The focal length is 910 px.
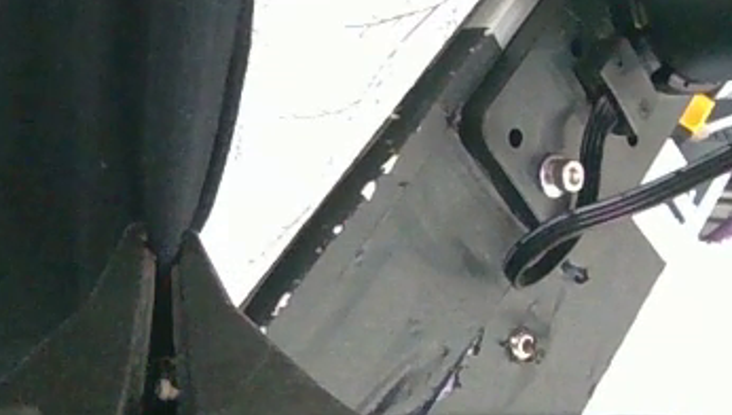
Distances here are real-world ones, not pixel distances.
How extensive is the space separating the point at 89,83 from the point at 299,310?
10.0cm

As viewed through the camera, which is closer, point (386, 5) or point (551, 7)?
point (386, 5)

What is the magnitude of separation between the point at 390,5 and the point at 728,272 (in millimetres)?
189

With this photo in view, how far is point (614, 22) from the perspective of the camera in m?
0.314

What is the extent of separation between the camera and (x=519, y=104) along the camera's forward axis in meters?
0.289

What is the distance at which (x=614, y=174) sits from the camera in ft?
1.045

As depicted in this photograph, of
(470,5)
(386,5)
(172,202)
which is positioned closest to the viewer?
(172,202)

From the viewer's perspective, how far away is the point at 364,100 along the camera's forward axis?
0.263 meters

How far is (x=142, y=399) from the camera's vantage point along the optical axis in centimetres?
8.5

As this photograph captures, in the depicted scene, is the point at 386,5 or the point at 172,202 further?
the point at 386,5

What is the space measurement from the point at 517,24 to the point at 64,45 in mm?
167

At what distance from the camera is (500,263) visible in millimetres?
298

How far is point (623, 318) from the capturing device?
33.7 centimetres

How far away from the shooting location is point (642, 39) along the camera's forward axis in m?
0.313

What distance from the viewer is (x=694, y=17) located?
298 mm

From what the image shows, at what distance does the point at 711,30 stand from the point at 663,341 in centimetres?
11.7

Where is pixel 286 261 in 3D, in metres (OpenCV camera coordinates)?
(-0.022, 0.014, 0.249)

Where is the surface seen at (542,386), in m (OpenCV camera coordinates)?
(0.054, 0.056, 0.312)

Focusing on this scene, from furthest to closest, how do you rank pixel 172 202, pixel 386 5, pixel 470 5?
1. pixel 470 5
2. pixel 386 5
3. pixel 172 202

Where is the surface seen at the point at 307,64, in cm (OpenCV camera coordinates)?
(-1.6, -3.9, 24.9)

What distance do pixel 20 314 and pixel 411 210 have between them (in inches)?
5.05

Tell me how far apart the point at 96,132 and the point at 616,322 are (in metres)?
0.218

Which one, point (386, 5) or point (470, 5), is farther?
point (470, 5)
